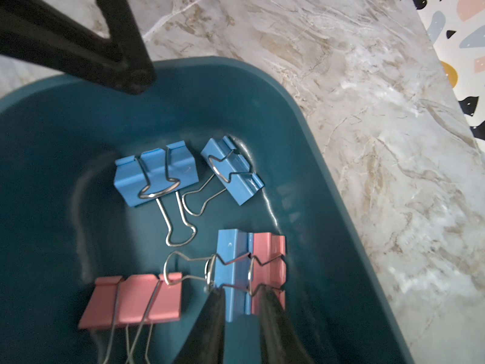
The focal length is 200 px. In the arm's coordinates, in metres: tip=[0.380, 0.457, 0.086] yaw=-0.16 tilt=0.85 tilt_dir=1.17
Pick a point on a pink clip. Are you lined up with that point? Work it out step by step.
Pink clip: pixel (268, 243)
Where the gripper would land if lowered straight down: (233, 290)
Error right in the picture ≈ 0.024 m
Error up in the picture ≈ 0.025 m
Picture right, in the arm's axes = (cos(yaw), sin(yaw)) = (cos(-0.16), sin(-0.16)) = (0.987, -0.159)
Picture up, in the arm's axes = (-sin(yaw), cos(yaw)) = (0.159, 0.987)
Move = error right * picture right + error up * picture up = 0.024 * (0.987, -0.159) + 0.025 * (0.159, 0.987) = (0.028, 0.021) m
Target = tip + move = (0.380, 0.457) + (0.028, 0.021) = (0.408, 0.478) m
Length of the move = sqrt(0.028^2 + 0.021^2) = 0.035 m
Lined up (within 0.02 m)? 0.035 >= 0.02, so no
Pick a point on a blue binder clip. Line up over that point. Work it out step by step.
Blue binder clip: pixel (151, 175)
Where the gripper would land if lowered straight down: (233, 290)
Error right in the picture ≈ -0.055 m
Error up in the picture ≈ 0.063 m
Picture right, in the arm's axes = (cos(yaw), sin(yaw)) = (cos(-0.16), sin(-0.16)) = (0.987, -0.159)
Picture up, in the arm's axes = (-sin(yaw), cos(yaw)) = (0.159, 0.987)
Move = error right * picture right + error up * picture up = -0.055 * (0.987, -0.159) + 0.063 * (0.159, 0.987) = (-0.044, 0.071) m
Target = tip + move = (0.380, 0.457) + (-0.044, 0.071) = (0.336, 0.528) m
Length of the move = sqrt((-0.044)^2 + 0.071^2) = 0.084 m
Lined up already (within 0.02 m)? 0.084 >= 0.02, so no
